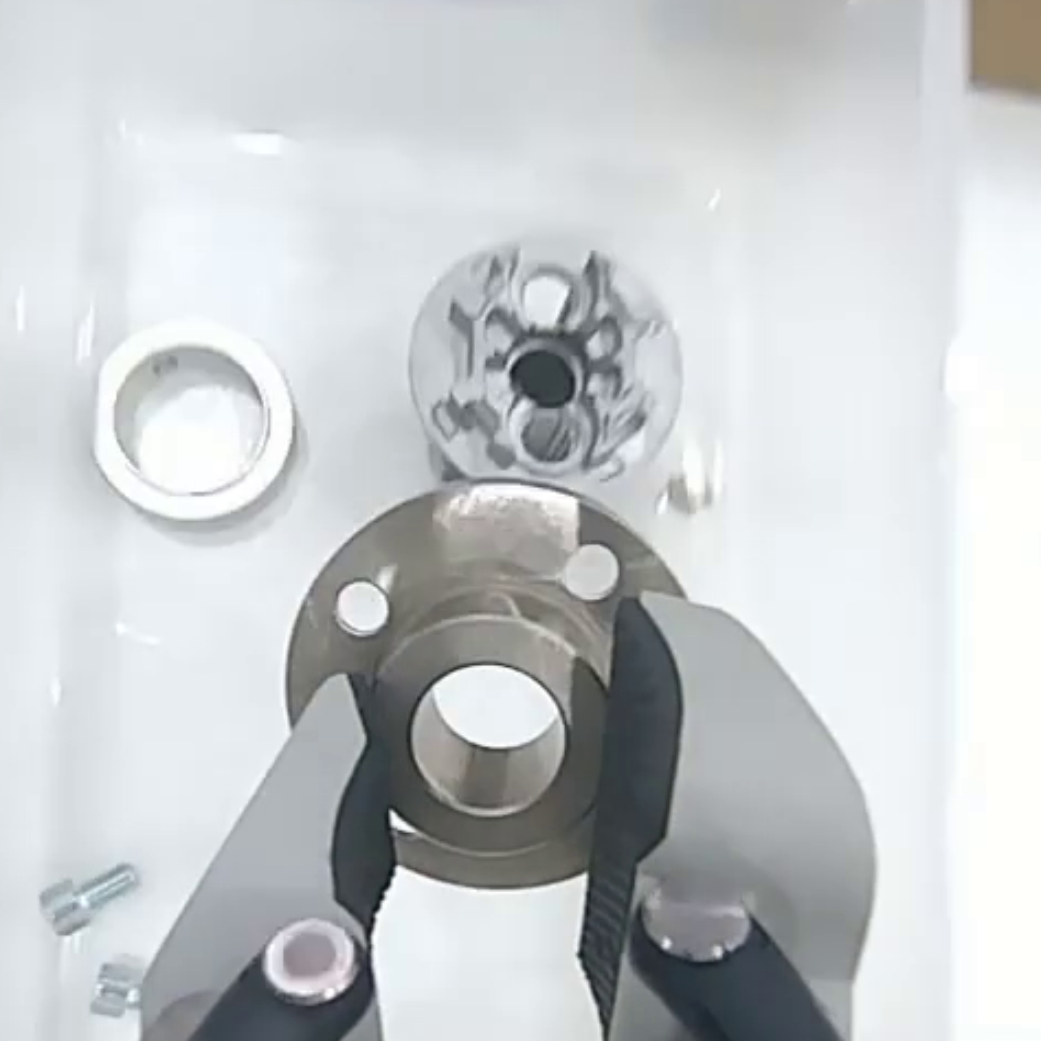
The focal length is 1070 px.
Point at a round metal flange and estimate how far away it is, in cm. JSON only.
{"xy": [227, 471], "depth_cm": 26.7}
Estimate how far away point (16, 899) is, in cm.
25.3
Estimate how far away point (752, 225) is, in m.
0.285
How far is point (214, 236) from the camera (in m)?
0.272
